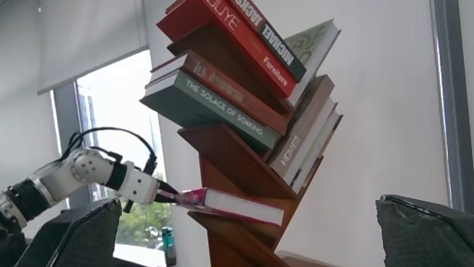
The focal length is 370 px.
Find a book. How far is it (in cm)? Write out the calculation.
Location: (234, 203)
Edge pixels: (177, 195), (283, 215)
Span in pixels = √((283 − 177)² + (215 − 195)²) = 108 px
Actual span ≈ 17.9 cm
Depth = focal length × actual span ÷ span in pixels = 370 × 17.9 ÷ 108 = 61.3 cm
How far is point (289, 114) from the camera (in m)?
0.622
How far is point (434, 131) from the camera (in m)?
0.784
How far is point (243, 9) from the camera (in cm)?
53.7
